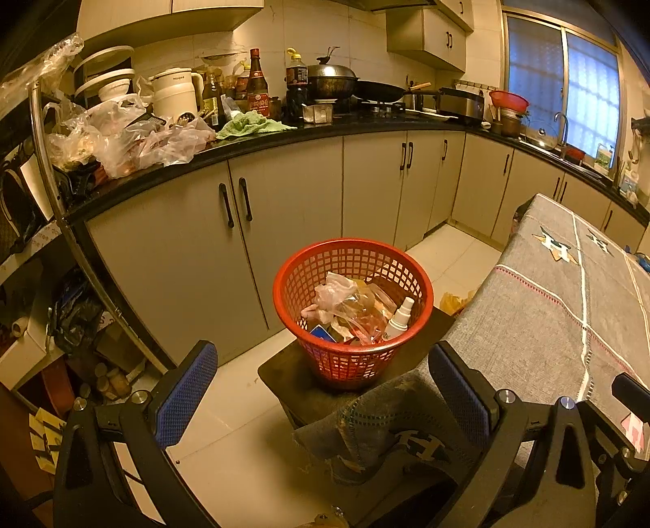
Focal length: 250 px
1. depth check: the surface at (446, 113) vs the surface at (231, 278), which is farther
The surface at (446, 113)
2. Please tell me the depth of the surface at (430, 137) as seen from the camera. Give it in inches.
41.7 in
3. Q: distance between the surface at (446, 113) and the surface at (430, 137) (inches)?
21.6 in
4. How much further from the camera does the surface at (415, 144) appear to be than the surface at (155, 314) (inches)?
15.9 in
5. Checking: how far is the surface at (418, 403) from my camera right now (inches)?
6.2 in
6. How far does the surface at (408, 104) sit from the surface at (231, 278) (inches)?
67.7 in
